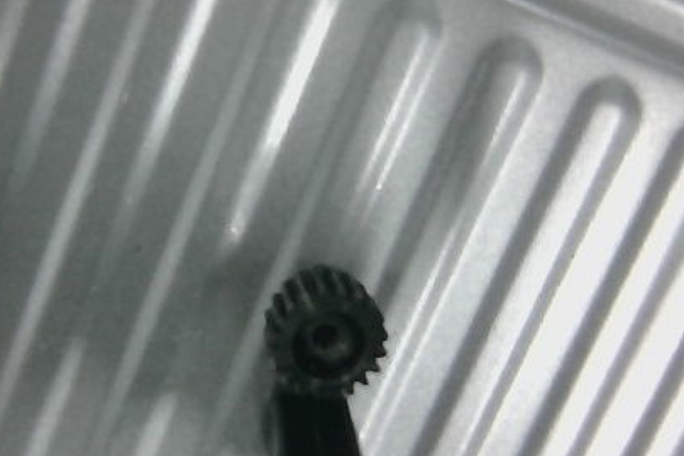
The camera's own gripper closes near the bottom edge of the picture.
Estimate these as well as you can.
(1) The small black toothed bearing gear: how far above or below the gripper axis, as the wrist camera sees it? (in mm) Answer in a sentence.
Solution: The TCP, moving up or down in the tool frame to center on the small black toothed bearing gear, needs to go 28 millimeters up.
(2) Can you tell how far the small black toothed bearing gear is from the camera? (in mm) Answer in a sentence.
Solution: The distance between the lens and the small black toothed bearing gear is 145 millimeters.
